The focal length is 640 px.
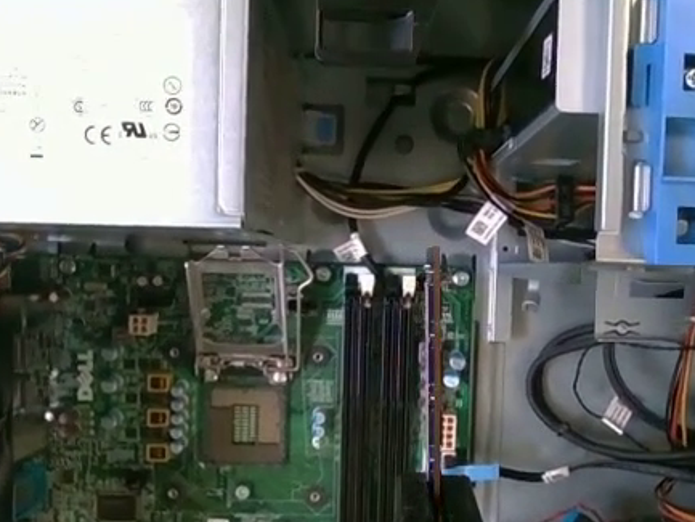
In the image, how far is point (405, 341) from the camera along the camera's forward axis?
0.33 metres

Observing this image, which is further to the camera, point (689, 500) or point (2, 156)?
point (689, 500)

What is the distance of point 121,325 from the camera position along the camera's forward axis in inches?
13.31

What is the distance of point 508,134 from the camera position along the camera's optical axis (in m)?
0.26

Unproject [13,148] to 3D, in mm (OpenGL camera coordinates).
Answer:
(-98, 33, -194)

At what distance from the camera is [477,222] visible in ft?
1.01

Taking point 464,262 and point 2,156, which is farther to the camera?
point 464,262

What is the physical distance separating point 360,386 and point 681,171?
0.20 metres

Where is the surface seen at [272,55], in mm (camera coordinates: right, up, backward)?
(-28, 76, -243)

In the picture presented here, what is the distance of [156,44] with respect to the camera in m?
0.19

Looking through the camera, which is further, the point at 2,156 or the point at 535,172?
the point at 535,172

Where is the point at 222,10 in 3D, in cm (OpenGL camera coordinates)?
(-3.6, 7.3, -19.3)

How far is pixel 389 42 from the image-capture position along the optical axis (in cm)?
19.3

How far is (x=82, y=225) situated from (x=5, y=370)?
0.13 meters

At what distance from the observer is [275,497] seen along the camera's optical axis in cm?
33.4

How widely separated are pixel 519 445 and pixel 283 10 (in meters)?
0.25

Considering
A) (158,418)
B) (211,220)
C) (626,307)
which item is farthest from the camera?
(158,418)

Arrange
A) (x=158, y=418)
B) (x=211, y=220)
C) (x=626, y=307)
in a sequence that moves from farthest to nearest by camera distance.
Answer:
(x=158, y=418) → (x=626, y=307) → (x=211, y=220)

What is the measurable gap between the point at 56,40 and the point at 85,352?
0.19 metres

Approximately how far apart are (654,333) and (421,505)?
19.4 centimetres

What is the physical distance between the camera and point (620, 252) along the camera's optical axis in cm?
18.6

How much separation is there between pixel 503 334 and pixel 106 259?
0.697 feet

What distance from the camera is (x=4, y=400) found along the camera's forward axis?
11.25 inches
